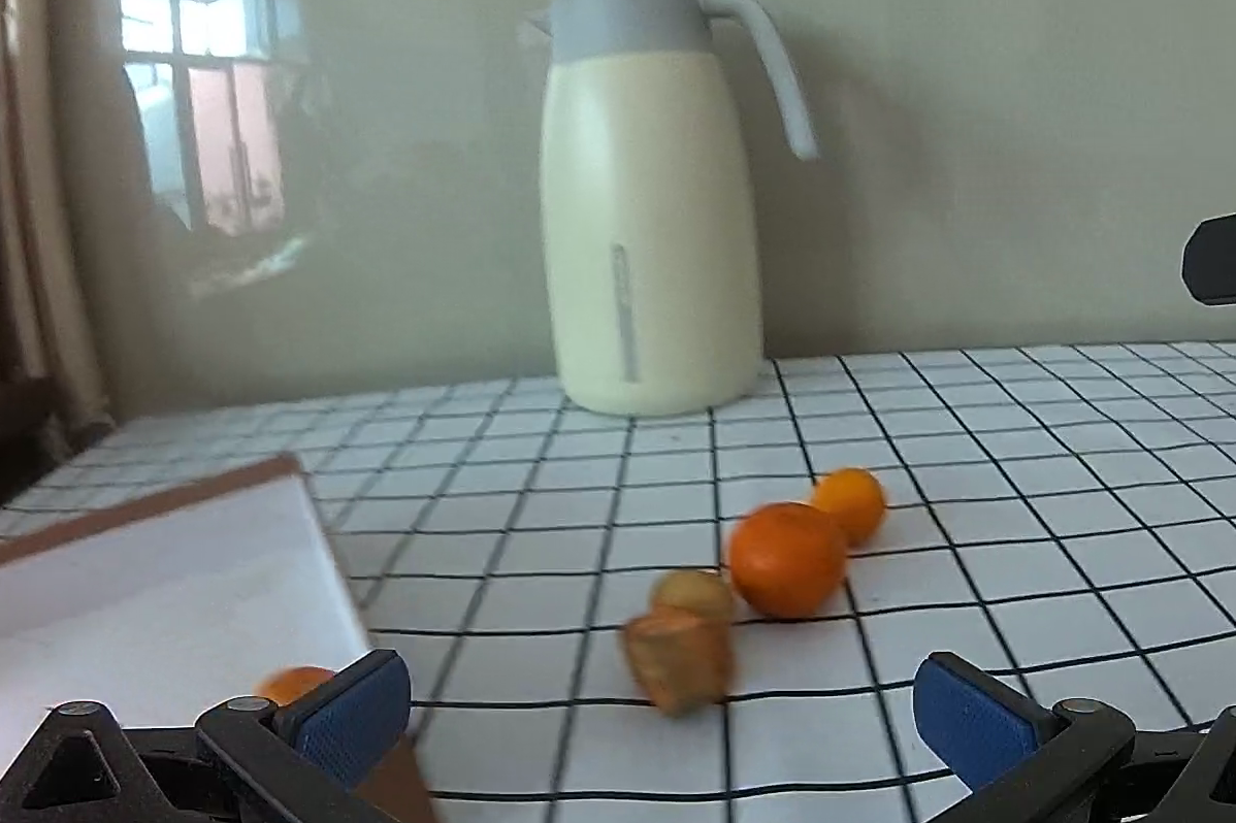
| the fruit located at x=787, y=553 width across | 40 mm. |
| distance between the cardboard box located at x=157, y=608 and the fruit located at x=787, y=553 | 273 mm. |
